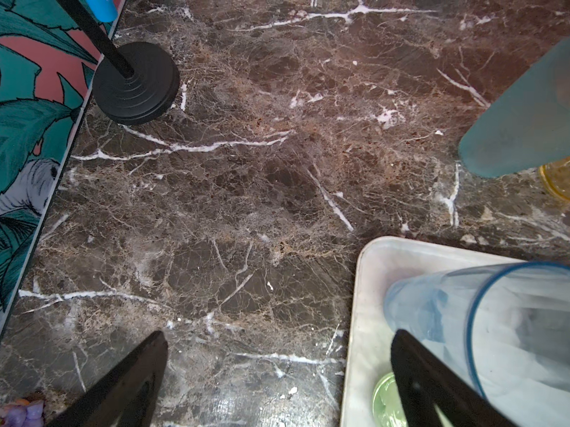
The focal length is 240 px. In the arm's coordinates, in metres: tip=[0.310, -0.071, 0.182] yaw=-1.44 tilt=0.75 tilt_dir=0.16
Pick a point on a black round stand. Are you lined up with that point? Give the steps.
Black round stand: at (135, 83)
Where the gripper would land, going straight down: (282, 303)
Error right in the picture ~ -0.185 m
Error up in the picture ~ 0.251 m
Picture right, in the arm's axes = (cos(yaw), sin(yaw)) = (cos(-1.44), sin(-1.44)) = (0.130, -0.991)
Picture up, in the arm's axes = (-sin(yaw), cos(yaw)) = (0.991, 0.130)
Move = error right * picture right + error up * picture up = -0.185 * (0.130, -0.991) + 0.251 * (0.991, 0.130) = (0.225, 0.216) m
New position = tip + move = (0.310, -0.071) + (0.225, 0.216) = (0.535, 0.145) m
Length of the move = sqrt(0.225**2 + 0.216**2) = 0.312 m
Lined up (within 0.02 m)? 0.312 >= 0.02, so no
